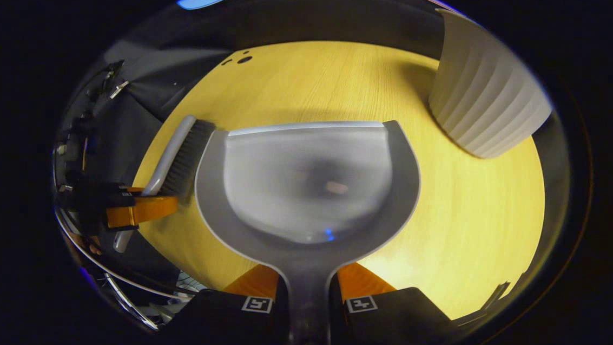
depth check: the grey plastic dustpan at (307, 187) beyond the surface at (428, 90)?
No
More than 8 inches between the camera and the surface at (283, 92)?
Yes
How far into the scene is the surface at (378, 81), counting from the camera?
Maybe 11 inches.
